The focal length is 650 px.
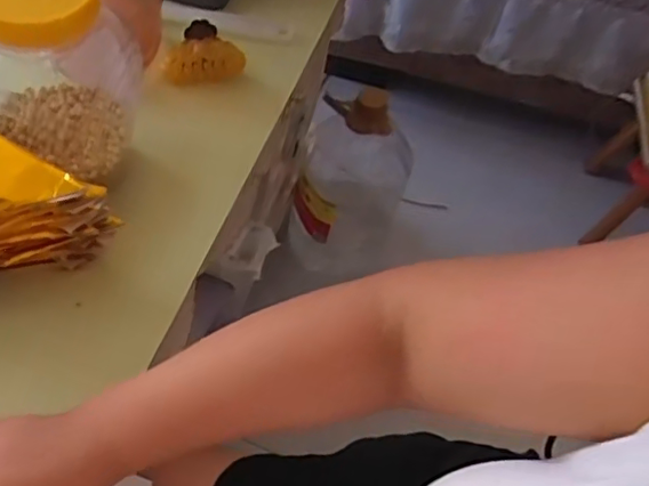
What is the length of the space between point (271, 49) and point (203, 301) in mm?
374

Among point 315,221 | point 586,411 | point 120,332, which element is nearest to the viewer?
point 586,411

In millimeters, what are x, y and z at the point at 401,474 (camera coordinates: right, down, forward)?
(61, 193, 545)

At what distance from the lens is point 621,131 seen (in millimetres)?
1382

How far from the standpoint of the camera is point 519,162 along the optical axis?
1.398 meters

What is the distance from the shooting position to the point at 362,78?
4.872 feet

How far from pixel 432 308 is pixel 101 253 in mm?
311

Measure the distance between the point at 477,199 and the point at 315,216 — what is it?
0.430 metres

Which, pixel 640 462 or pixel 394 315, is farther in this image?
pixel 394 315

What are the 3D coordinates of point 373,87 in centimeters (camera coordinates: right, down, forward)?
(8.5, -32.3, 149.3)

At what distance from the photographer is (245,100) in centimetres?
69.9

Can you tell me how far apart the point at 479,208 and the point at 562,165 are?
0.180m

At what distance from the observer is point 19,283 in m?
0.514

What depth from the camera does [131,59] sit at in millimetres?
548

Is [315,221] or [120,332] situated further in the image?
[315,221]

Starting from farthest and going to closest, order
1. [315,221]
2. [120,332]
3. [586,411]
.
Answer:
[315,221] > [120,332] > [586,411]

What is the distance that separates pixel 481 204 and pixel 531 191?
98 mm

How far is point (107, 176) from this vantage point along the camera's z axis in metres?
0.565

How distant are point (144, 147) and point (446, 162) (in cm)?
83.4

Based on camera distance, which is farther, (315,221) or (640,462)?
(315,221)

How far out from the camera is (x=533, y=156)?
1406 millimetres

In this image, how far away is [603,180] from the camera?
1.410 m

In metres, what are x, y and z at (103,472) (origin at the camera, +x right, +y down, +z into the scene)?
(-0.136, 0.143, 0.369)
